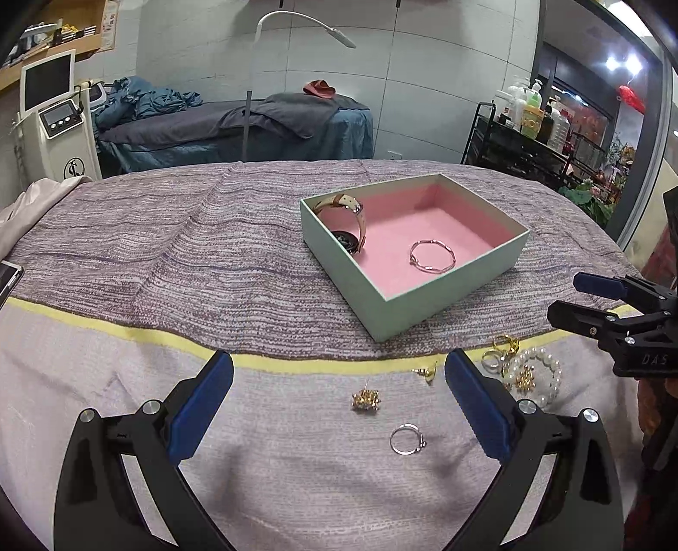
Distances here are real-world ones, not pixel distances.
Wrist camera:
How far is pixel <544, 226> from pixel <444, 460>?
approx. 15.3 inches
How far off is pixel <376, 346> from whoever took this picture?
approx. 7.5 inches
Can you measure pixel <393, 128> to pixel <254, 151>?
approx. 33.0 inches
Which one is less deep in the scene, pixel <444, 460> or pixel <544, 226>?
pixel <444, 460>
